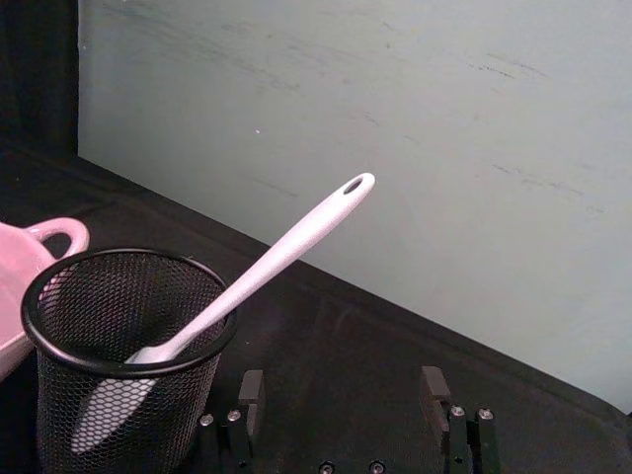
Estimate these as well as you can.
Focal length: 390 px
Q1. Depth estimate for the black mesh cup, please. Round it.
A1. about 20 cm

